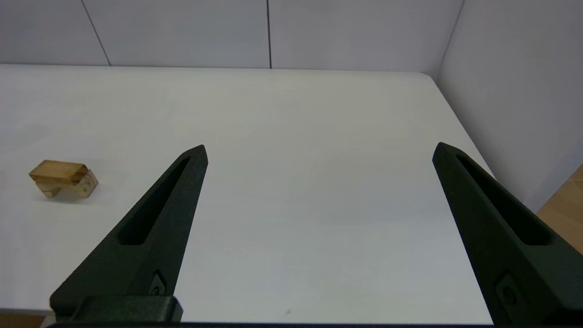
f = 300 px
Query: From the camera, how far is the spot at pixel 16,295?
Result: Around 32.3 cm.
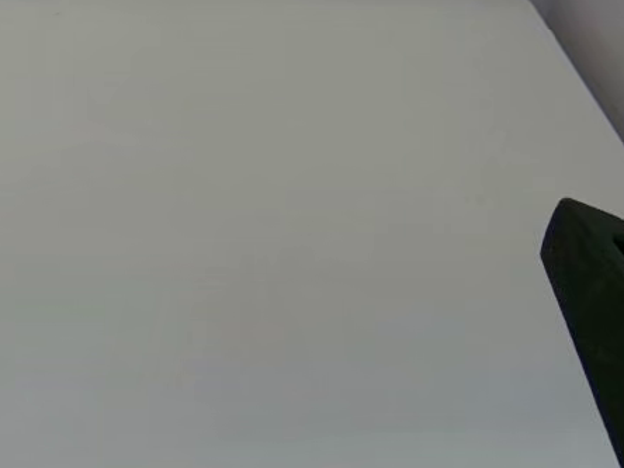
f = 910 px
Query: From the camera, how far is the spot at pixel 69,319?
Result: Around 44.1 cm.
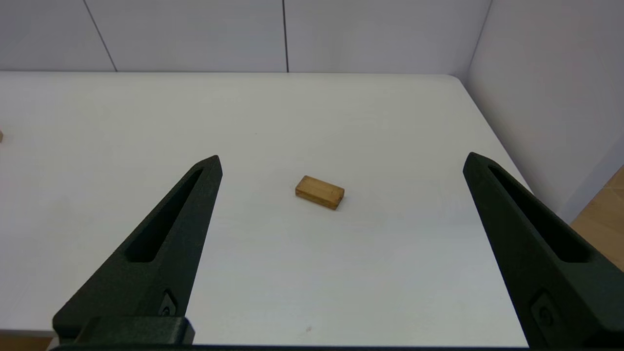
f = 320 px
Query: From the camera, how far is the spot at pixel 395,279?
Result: Around 35.3 cm.
